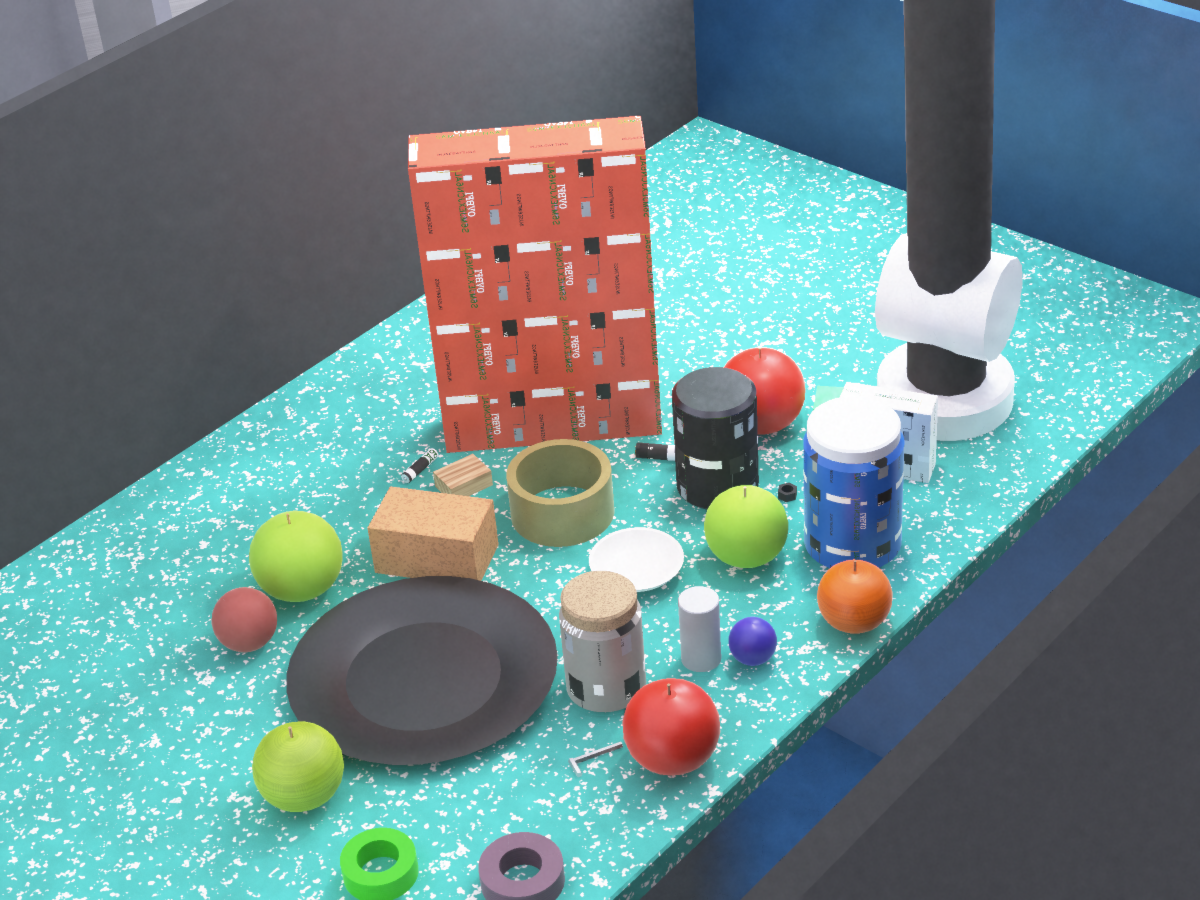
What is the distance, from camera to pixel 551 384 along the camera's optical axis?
199.6cm

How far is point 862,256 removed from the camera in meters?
2.255

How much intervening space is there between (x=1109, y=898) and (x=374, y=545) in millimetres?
789

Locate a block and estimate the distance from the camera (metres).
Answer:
[463, 477], 1.980 metres

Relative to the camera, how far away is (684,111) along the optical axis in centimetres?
248.2

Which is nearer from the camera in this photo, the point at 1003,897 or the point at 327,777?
the point at 1003,897

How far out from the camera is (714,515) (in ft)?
6.087

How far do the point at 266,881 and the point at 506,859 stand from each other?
0.597ft

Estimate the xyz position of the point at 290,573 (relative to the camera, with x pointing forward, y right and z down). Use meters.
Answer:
(1.839, -0.260, 0.104)

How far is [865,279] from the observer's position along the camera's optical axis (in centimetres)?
222.1

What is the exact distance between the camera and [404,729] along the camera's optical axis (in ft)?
5.739

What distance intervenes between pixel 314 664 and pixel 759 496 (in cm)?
39.9

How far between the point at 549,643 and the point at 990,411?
480 millimetres

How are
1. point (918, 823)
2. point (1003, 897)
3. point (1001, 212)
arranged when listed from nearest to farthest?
point (918, 823)
point (1003, 897)
point (1001, 212)

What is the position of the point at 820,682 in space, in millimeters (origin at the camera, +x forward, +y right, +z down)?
(1767, 178, 188)

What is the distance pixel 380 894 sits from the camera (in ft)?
5.279

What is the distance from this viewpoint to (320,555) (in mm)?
1846
